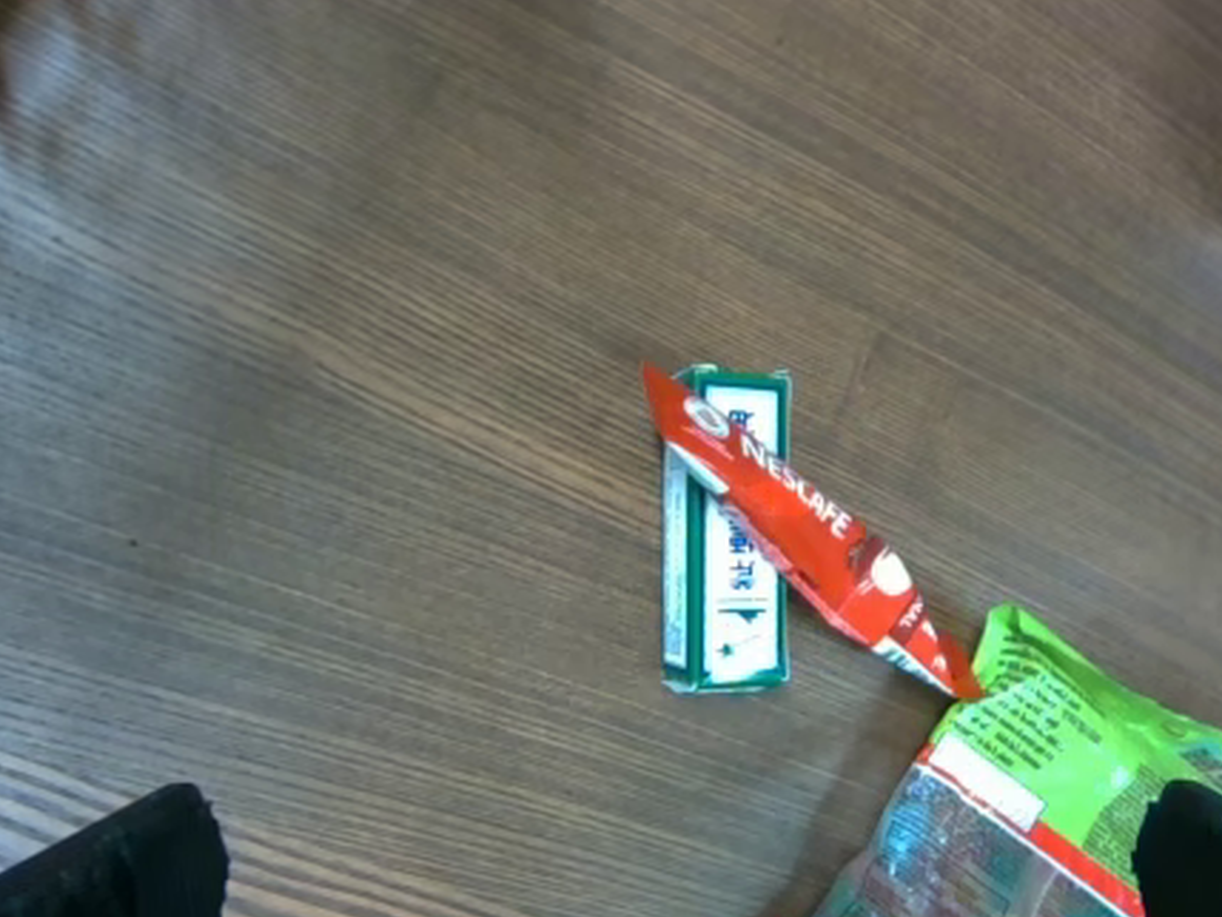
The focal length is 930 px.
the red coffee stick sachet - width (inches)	1
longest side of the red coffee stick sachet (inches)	6
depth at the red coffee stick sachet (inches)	11
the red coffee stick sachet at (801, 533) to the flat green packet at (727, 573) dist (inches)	1
